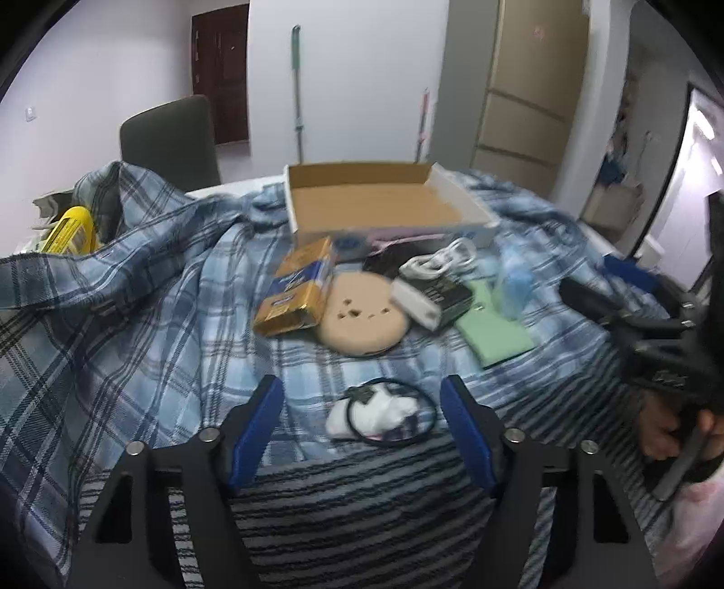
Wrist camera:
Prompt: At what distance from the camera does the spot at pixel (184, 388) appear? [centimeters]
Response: around 15.6 centimeters

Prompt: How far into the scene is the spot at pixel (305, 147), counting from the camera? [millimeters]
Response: around 1237 millimeters

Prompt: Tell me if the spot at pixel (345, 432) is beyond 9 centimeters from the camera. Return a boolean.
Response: true

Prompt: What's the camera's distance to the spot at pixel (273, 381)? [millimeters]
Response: around 103 millimeters

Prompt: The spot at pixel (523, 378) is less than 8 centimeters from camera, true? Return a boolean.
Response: false

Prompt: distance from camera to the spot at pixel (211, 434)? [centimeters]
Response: around 7.0 centimeters

